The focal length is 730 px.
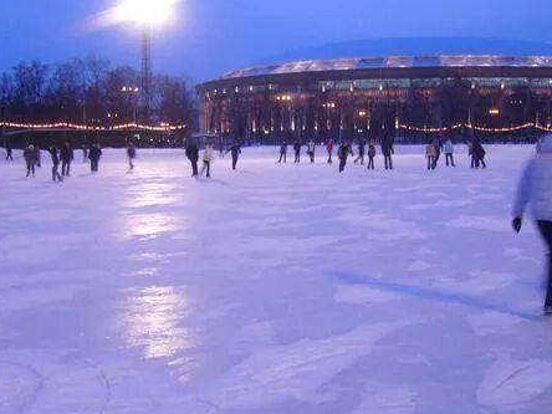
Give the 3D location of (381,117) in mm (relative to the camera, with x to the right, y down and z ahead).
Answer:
(10973, -9333, 76972)

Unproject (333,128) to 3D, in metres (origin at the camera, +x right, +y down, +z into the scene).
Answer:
(6.16, -8.33, 78.54)

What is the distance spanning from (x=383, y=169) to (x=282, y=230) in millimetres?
17892

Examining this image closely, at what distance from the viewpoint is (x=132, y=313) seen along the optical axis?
5039 millimetres

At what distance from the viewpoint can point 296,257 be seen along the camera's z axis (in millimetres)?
7276

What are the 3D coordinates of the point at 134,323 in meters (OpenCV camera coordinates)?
(-0.92, 0.76, 4.77)

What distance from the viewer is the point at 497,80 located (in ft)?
260

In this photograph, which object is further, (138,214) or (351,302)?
(138,214)

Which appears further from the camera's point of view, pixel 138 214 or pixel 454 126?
pixel 454 126

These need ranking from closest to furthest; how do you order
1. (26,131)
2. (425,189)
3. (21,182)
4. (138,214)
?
(138,214) → (425,189) → (21,182) → (26,131)

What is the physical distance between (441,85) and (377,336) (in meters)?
74.6

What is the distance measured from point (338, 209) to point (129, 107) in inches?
2583

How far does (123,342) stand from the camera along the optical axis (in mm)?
4327

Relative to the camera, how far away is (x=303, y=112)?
260 ft

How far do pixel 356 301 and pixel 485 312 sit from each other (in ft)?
3.06

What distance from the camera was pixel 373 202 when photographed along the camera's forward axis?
43.5ft

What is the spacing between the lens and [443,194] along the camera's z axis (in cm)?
1475

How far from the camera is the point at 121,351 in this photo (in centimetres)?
415

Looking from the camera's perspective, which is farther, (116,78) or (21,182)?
(116,78)

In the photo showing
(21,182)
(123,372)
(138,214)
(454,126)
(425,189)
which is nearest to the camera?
(123,372)

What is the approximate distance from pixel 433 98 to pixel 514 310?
74.1 metres

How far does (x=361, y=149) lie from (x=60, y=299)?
26.7m

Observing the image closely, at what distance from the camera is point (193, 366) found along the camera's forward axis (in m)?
3.86
